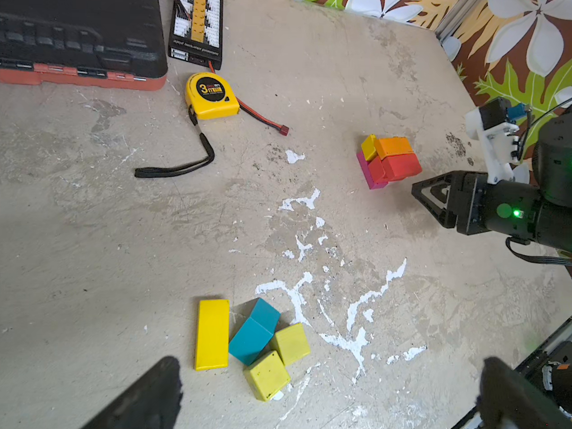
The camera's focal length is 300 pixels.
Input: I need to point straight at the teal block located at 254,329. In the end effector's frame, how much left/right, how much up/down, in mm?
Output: left by 72, down by 150
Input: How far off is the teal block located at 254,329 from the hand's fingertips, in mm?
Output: 228
